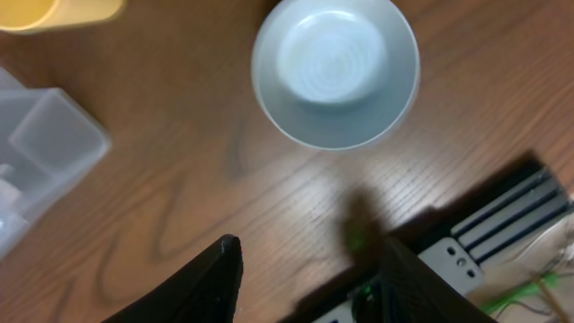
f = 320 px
The end effector points straight at the yellow cup after shifting 6.2 in to the left and 2.9 in up.
The approach depth from the fingertips to the yellow cup is about 5.4 in.
